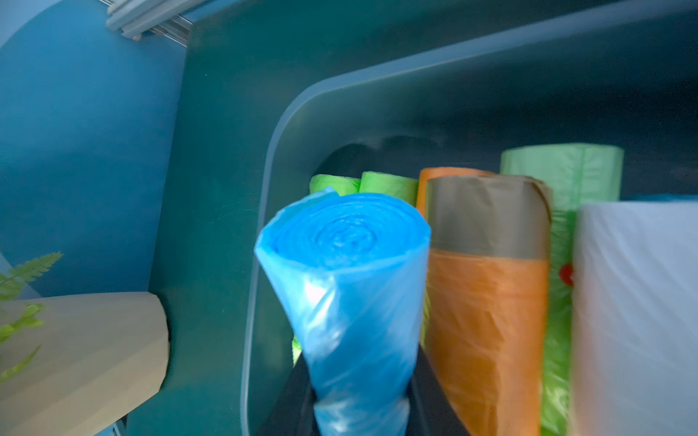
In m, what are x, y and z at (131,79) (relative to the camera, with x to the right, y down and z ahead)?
(-0.353, -0.198, 0.399)

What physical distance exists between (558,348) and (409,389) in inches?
2.70

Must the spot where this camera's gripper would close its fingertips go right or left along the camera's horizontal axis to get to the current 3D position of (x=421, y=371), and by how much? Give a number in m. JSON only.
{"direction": "right", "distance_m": 0.017}

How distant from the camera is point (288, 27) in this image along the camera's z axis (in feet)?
0.91

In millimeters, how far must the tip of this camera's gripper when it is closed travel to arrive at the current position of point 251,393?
119

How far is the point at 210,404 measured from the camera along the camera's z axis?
317mm

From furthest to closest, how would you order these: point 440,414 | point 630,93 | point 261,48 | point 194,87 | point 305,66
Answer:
point 194,87, point 261,48, point 305,66, point 630,93, point 440,414

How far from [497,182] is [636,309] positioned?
0.05 metres

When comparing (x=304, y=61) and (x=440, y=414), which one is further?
(x=304, y=61)

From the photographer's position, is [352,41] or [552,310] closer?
[552,310]

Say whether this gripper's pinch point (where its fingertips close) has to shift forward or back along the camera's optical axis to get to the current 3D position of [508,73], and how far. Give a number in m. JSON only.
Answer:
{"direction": "forward", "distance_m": 0.029}

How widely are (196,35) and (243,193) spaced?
0.970ft

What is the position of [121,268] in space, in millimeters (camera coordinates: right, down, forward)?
(-391, 96, 423)

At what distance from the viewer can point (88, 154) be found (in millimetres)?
375

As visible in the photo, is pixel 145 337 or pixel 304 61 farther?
pixel 145 337

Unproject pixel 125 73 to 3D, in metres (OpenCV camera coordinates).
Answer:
(-0.357, -0.203, 0.393)

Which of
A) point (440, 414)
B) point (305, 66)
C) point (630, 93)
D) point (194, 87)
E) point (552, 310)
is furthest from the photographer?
point (194, 87)

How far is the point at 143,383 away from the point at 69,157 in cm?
33.0

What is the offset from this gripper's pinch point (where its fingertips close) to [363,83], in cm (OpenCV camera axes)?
(0.5, -12.2, 5.3)

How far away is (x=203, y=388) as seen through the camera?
1.081 feet

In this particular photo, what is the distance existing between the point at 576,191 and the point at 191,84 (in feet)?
1.66

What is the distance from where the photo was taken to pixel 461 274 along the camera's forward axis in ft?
0.28

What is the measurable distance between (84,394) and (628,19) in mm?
555

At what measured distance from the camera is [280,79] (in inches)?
11.02

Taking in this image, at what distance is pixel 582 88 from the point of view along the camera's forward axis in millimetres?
123

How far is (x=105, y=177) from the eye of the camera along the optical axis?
1.294 ft

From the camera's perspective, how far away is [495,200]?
3.24 inches
